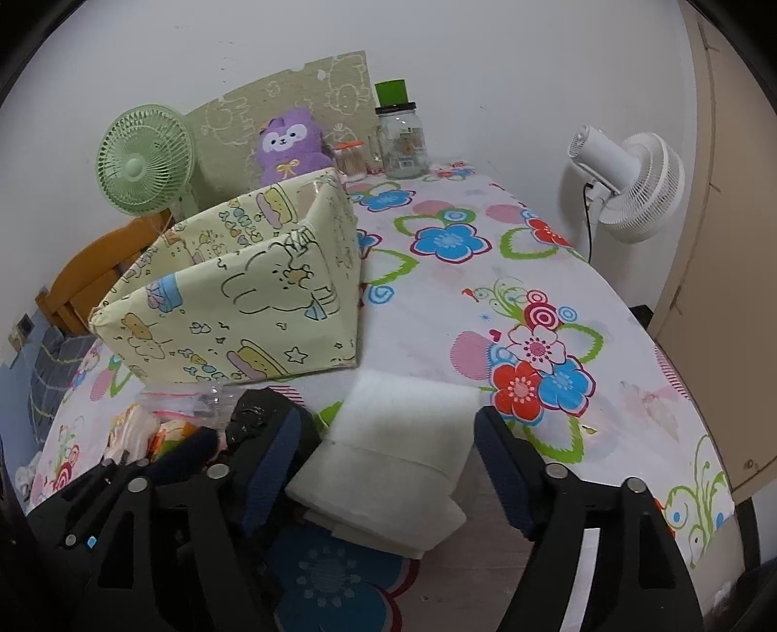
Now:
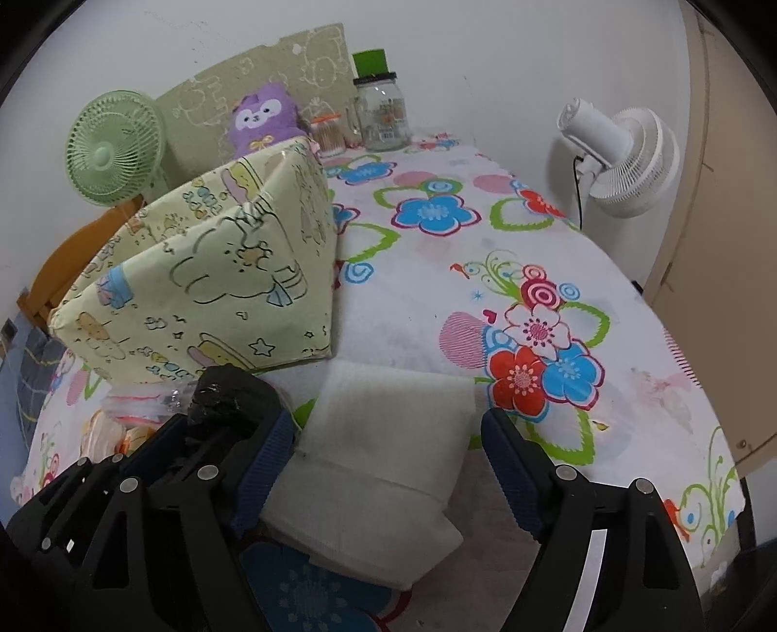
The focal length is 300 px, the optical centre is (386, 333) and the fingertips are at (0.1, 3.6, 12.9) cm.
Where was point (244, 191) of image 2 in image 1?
[276, 214]
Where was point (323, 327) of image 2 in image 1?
[351, 340]
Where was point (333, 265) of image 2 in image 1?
[358, 287]
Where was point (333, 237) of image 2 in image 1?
[358, 262]
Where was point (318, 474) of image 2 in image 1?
[345, 459]
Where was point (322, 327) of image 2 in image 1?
[349, 340]
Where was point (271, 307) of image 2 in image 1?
[308, 320]
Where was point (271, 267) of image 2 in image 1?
[311, 286]
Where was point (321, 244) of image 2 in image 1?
[349, 268]
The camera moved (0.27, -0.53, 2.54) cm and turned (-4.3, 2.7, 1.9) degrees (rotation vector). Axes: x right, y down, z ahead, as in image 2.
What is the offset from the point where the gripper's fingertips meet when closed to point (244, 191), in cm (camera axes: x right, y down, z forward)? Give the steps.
Match in image 1: (276, 214)
Lens distortion: too large to triangulate
Estimated depth ≈ 21.1 cm
Right of the camera ≈ -11.9 cm
Down from the camera ≈ -11.9 cm
Offset = (right, down, depth) − fingertips = (-11.9, -11.9, 21.1) − (0.1, 3.6, 12.9) = (-12.0, -15.5, 8.2) cm
Between the fingers? no
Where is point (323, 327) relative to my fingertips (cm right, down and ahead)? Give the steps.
Match in image 1: (351, 340)
Lens distortion: small
Without the rotation = (351, 340) rotated by (4.3, -2.7, -1.9) degrees = (336, 319)
Shift in x = 336 − 323 = 13 px
Pixels from centre = 336 − 386 = -50 px
Depth = (focal length × move right − pixels from centre × move ahead) ÷ shift = (300 × 0.27 − (-50) × 2.54) ÷ 13 = (81 − (-127)) ÷ 13 = 208 ÷ 13 = 16.0 cm
Right of the camera = (x − centre x) × depth ÷ focal length = (323 − 386) × 16.0 ÷ 300 = -3.4 cm
Down from the camera = (y − centre y) × depth ÷ focal length = (327 − 333) × 16.0 ÷ 300 = -0.3 cm
Offset = (right, down, depth) − fingertips = (-3.4, -0.3, 16.0) − (0.1, 3.6, 12.9) = (-3.5, -3.9, 3.1) cm
Between the fingers? no
